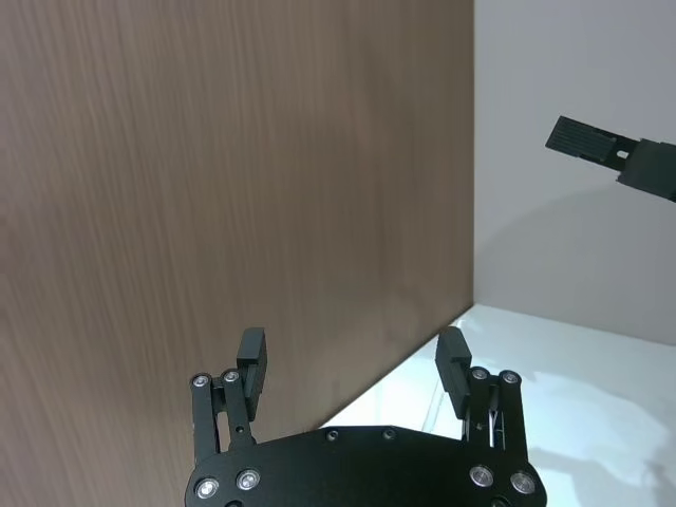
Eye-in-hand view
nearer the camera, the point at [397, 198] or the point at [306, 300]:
the point at [306, 300]
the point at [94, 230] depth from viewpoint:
29.7 cm
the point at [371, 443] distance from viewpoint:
13.4 cm
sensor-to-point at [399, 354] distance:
64.1 cm
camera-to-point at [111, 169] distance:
30.0 cm
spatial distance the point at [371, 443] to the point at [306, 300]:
34.1 cm
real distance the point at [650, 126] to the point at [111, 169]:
64.8 cm
